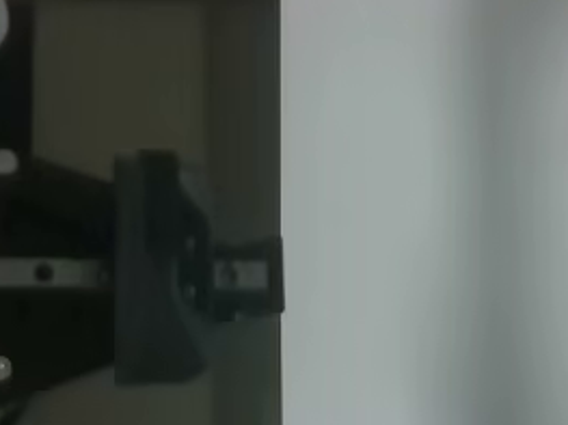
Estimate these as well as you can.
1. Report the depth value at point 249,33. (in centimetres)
Somewhere near 112.6 cm.
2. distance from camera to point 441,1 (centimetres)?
54.6 cm from the camera.
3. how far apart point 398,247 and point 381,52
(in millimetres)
~92 mm
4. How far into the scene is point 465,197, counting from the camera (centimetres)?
Roughly 52.6 cm from the viewpoint.
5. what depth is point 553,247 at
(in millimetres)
Looks like 457 mm.
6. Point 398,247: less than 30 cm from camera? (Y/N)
N.
